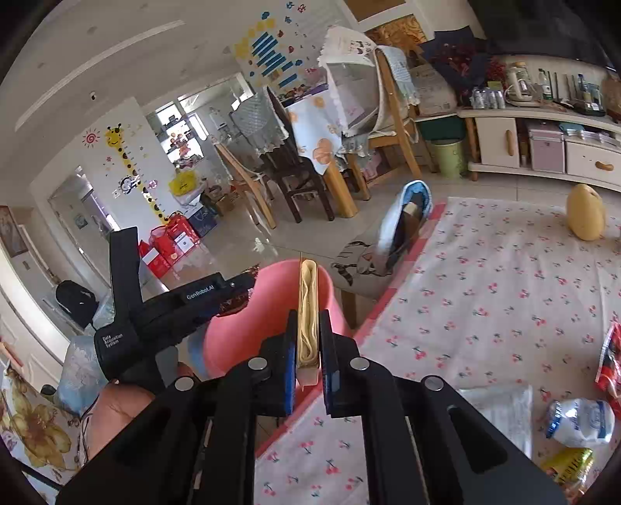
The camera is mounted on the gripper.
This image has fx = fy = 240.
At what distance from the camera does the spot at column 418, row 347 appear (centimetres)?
It's 23.1 cm away.
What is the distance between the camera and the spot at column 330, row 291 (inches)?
About 11.5 in.
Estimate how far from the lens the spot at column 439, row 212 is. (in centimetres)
About 39.7 cm.
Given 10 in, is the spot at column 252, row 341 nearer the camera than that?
no
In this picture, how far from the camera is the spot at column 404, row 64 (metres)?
Depth: 0.930 m.
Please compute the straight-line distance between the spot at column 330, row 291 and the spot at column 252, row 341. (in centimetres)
Estimated: 19.8 cm.
